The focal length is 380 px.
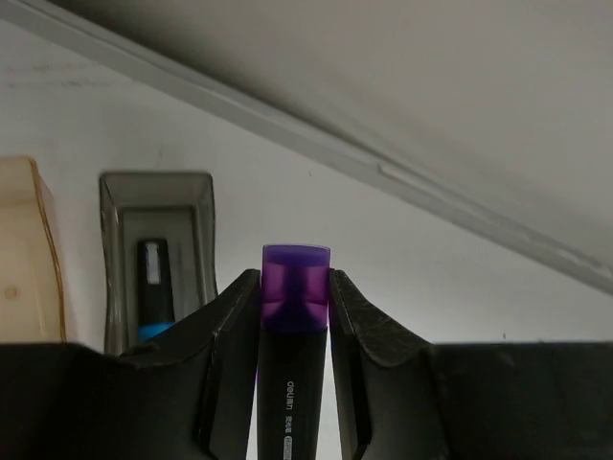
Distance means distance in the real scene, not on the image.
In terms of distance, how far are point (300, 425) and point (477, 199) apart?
0.433 meters

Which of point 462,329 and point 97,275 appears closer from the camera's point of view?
point 97,275

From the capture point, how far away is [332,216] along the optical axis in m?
0.400

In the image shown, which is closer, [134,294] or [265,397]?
[265,397]

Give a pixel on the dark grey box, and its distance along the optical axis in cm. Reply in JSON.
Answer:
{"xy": [188, 259], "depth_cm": 33.4}

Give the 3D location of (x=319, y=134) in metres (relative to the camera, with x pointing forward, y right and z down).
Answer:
(0.433, 0.012, -0.116)

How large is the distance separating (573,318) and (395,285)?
284mm

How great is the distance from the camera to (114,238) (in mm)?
313

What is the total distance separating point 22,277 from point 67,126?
0.434ft

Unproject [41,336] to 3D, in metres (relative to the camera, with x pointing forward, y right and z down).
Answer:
(0.280, -0.202, 0.077)

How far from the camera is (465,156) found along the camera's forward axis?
0.402 meters

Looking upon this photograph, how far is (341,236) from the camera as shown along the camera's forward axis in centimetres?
39.8

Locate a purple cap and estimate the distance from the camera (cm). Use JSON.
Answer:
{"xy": [295, 326], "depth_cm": 11.9}

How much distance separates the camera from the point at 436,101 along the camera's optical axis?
33.3 centimetres

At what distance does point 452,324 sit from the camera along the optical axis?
42.4 centimetres

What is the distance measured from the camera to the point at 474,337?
431 mm

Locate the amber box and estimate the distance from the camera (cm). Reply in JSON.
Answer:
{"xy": [25, 254], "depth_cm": 28.8}

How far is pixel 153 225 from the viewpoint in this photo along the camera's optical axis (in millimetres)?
329

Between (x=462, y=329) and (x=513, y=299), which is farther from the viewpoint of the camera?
(x=513, y=299)

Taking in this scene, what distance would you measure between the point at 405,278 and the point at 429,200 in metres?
0.109
